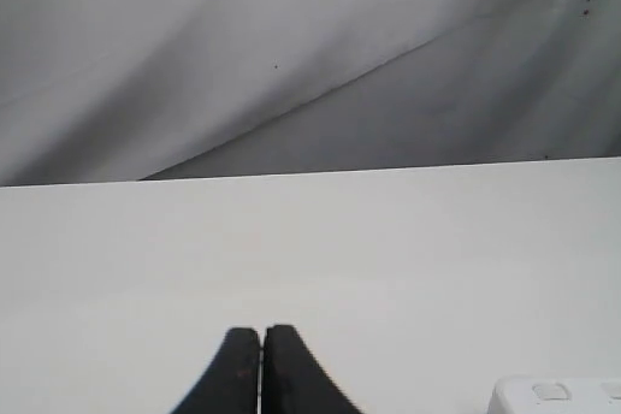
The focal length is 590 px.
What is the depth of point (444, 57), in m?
0.99
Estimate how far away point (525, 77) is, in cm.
105.6
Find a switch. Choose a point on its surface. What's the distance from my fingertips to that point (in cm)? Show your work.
Where the fingertips would meet: pixel (267, 392), depth: about 12.0 cm
Switch: pixel (545, 392), depth: about 33.6 cm
Ahead = object depth - fingertip depth = 33.6 - 12.0 = 21.6 cm
Right of the fingertips: about 15.9 cm
Down from the fingertips: about 5.7 cm
Straight-line distance = sqrt(ahead^2 + right^2 + down^2) = sqrt(21.6^2 + 15.9^2 + 5.7^2) = 27.4 cm
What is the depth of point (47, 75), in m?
0.82
